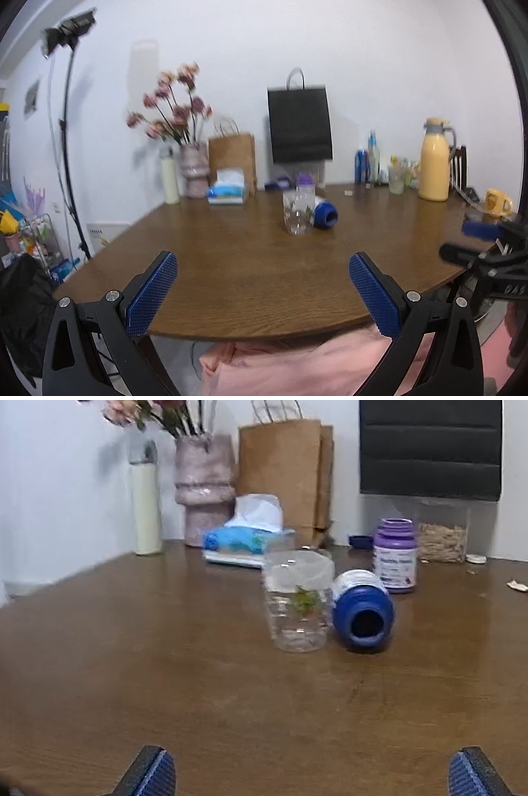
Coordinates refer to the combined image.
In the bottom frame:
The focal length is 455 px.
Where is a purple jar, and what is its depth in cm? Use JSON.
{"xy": [394, 556], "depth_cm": 60.7}
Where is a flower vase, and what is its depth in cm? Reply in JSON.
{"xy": [205, 490], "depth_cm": 87.8}
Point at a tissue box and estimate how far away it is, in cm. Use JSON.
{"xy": [249, 538], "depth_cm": 74.6}
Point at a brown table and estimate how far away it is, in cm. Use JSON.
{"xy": [393, 718], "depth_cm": 34.1}
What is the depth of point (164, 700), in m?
0.365
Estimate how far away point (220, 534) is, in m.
0.769
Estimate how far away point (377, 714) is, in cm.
34.6
